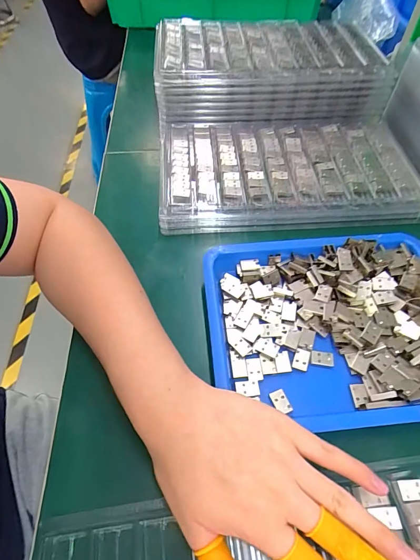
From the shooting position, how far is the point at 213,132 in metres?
0.46

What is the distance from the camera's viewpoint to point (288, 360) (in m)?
0.28

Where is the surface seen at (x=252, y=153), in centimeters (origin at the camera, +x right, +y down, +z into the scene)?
(5.1, -15.1, 40.7)

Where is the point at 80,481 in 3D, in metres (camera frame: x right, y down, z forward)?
(-0.090, 0.141, 0.237)

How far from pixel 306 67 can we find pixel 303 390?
14.65 inches

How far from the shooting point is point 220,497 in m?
0.19

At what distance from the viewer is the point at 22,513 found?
1.166 feet

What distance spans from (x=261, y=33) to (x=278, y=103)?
114 mm

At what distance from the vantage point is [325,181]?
1.258 feet

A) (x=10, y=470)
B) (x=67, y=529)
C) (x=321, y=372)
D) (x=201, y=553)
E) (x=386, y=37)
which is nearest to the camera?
(x=201, y=553)

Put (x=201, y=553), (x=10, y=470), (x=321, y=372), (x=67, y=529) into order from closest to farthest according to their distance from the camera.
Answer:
(x=201, y=553)
(x=67, y=529)
(x=321, y=372)
(x=10, y=470)

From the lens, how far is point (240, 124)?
0.46m

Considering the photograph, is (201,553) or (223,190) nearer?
(201,553)

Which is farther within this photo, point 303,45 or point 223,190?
point 303,45

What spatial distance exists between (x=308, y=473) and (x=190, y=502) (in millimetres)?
71

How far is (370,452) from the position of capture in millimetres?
247

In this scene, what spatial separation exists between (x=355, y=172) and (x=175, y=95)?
9.35 inches

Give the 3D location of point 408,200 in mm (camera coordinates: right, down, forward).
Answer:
(214, -86, 368)

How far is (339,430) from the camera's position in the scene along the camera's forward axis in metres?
0.23

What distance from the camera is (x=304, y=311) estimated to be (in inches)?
11.83

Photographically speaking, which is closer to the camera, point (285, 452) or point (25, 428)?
point (285, 452)

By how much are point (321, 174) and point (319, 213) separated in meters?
0.06

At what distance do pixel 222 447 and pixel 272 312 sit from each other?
0.13 m
